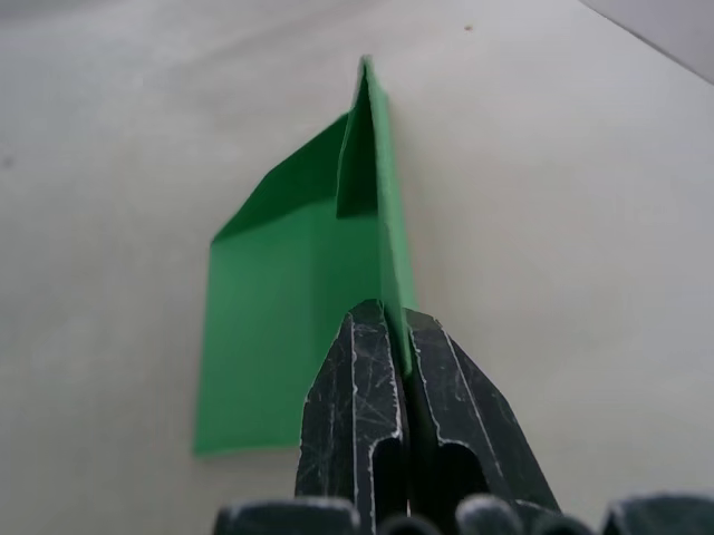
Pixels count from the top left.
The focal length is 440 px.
- Estimate depth: the spot at pixel (243,126).
(A) 43.8 cm
(B) 93.3 cm
(C) 20.6 cm
(D) 198.6 cm
- (C) 20.6 cm
- What's the additional depth of the spot at pixel (132,76) compared with the spot at pixel (293,165)?
(A) 5.3 cm
(B) 3.0 cm
- (A) 5.3 cm
- Depth estimate for the spot at pixel (310,401), please.
(A) 4.5 cm
(B) 3.1 cm
(C) 6.6 cm
(D) 9.8 cm
- (C) 6.6 cm
- depth from camera for the paper at (302,280)
(A) 4.2 cm
(B) 8.1 cm
(C) 15.5 cm
(D) 29.7 cm
- (C) 15.5 cm
- hey which is further back, the spot at pixel (301,252) or the spot at pixel (6,167)
(A) the spot at pixel (6,167)
(B) the spot at pixel (301,252)
- (A) the spot at pixel (6,167)
- Judge whether the spot at pixel (355,410) lies more than 8.4 cm away from the camera.
(A) Yes
(B) No
- (B) No
